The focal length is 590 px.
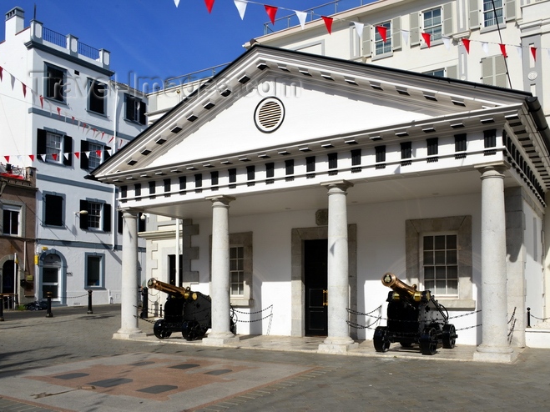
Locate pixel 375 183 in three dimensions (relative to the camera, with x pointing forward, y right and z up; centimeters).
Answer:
(1284, 219, 50)

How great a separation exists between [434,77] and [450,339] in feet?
18.3

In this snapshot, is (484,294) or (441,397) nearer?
(441,397)

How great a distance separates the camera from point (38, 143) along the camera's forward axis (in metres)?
31.7

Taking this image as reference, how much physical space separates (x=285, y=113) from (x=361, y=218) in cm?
362

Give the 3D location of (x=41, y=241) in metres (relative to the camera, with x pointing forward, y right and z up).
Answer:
(31.31, -12.51, -1.90)

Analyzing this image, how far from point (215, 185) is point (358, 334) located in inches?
207

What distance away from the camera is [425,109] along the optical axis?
11.9 meters

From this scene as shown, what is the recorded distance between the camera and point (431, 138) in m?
11.6

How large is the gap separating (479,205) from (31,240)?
2450 centimetres

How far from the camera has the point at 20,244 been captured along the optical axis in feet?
98.9

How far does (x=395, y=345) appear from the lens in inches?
525

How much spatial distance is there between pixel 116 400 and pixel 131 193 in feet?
28.9

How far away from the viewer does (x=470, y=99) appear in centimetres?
1108

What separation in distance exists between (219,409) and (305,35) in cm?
1857

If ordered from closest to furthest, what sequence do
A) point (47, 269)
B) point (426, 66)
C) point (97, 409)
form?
point (97, 409) → point (426, 66) → point (47, 269)

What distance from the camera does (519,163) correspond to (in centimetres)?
1243

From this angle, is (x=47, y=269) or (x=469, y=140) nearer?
(x=469, y=140)

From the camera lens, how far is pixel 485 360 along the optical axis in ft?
35.0

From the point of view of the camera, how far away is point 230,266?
1776 centimetres

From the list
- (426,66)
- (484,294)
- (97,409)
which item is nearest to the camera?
(97,409)

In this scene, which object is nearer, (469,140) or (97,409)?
(97,409)

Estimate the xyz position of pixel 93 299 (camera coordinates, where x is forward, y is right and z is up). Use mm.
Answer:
(33900, -10490, -5438)
